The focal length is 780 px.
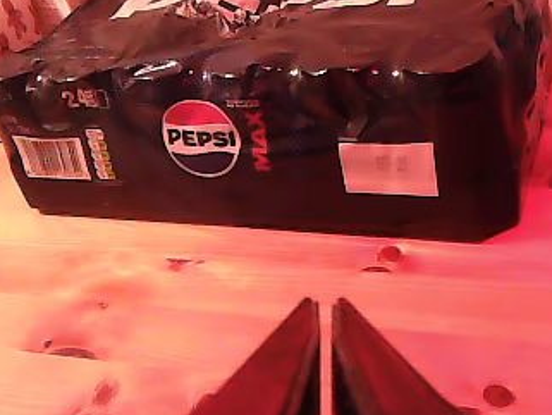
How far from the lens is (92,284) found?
0.547 meters

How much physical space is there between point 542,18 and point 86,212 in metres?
0.374

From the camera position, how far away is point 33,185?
0.619m

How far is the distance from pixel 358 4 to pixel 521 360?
270mm

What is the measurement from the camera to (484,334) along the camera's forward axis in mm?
427

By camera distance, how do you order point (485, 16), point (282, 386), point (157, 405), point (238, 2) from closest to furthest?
1. point (282, 386)
2. point (157, 405)
3. point (485, 16)
4. point (238, 2)

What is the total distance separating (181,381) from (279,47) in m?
0.218

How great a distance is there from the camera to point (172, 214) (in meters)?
0.579

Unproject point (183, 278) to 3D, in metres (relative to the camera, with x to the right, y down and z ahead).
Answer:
(-0.062, 0.047, 0.529)

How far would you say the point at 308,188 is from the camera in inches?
20.21

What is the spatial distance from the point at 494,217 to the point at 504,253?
0.078 ft

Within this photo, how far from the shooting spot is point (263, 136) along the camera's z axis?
0.505 meters

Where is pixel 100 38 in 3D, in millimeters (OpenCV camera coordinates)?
(-134, -129, 596)

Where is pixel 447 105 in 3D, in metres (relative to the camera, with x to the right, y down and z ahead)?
(0.099, -0.058, 0.442)

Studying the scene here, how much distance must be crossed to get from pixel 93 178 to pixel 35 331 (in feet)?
0.409

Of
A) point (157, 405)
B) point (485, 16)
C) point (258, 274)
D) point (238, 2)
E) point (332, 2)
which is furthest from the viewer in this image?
point (238, 2)

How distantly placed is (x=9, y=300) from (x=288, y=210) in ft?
0.664

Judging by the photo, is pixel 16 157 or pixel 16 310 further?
pixel 16 157

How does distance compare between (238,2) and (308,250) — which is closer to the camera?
(308,250)

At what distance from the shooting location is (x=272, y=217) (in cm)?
54.2

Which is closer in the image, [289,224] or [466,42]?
[466,42]

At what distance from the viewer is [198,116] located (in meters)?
0.519

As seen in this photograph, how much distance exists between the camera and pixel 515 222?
492mm
